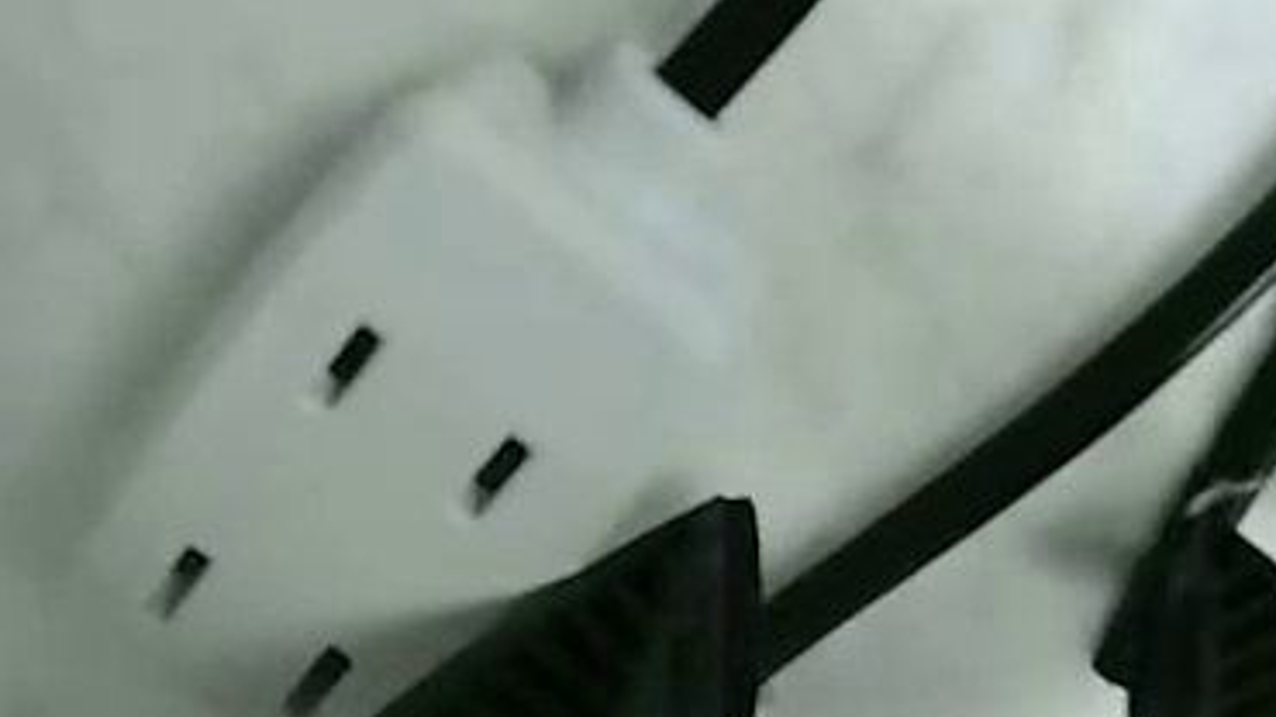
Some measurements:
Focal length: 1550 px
1. Looking at the picture, what's the actual width of the outlet @ (439, 391) in meters? No need to be exact. Format: JSON
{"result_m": 0.03}
2. What depth would a depth sensor at the camera report for the outlet @ (439, 391) in meters? No need to be exact. Format: JSON
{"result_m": 0.11}
